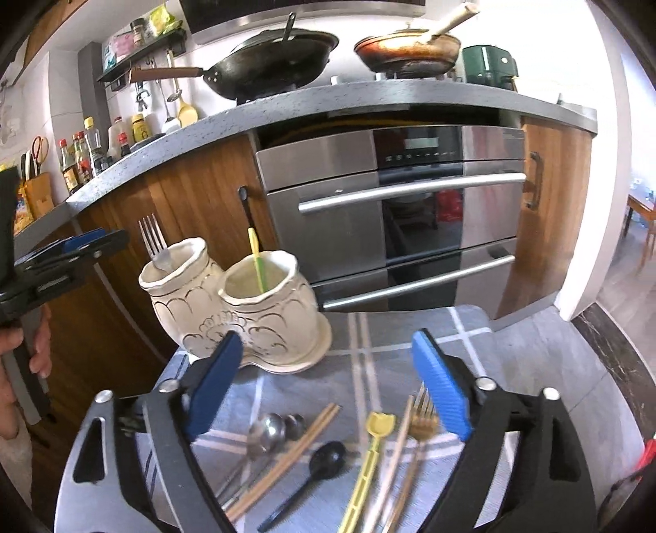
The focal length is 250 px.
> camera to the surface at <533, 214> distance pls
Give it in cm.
approx. 50.7 centimetres
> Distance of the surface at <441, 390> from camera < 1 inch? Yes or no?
no
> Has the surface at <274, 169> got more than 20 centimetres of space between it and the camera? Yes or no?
yes
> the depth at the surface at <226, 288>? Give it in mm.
approx. 232 millimetres
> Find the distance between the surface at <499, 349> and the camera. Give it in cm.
approx. 72.6 centimetres
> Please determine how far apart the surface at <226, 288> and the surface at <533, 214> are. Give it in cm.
approx. 74.2 centimetres
